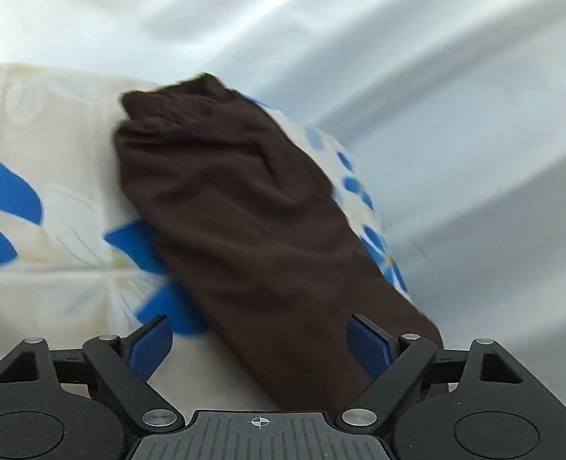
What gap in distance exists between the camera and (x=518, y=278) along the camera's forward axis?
1.242ft

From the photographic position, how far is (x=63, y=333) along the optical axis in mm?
116

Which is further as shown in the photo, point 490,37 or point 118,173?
point 490,37

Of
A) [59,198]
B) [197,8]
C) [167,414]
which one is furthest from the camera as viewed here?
[197,8]

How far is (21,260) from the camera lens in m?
0.114

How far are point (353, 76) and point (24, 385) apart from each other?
48.1cm

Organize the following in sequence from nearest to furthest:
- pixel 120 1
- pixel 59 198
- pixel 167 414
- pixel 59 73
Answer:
pixel 167 414 < pixel 59 198 < pixel 59 73 < pixel 120 1

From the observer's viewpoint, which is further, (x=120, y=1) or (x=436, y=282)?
(x=436, y=282)

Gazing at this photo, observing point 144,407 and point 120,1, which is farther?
point 120,1

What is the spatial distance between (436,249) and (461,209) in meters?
0.068

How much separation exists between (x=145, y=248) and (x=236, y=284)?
0.052 metres

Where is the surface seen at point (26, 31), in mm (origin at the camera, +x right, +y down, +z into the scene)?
(-256, -210, 225)

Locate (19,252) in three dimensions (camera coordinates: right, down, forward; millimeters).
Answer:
(-115, 9, 115)

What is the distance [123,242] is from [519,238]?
45.5 centimetres

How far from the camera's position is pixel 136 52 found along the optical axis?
1.138ft

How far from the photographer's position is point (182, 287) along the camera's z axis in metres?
0.173

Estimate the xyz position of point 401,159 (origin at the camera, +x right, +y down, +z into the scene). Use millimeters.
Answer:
(172, -102, 458)

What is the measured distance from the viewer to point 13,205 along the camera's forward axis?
0.395 ft

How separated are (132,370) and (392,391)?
0.064 m

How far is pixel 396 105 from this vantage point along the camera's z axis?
43.6 cm

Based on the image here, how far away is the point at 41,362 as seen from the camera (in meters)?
0.067

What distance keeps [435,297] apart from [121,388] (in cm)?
47.2

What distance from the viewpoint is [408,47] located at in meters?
0.390
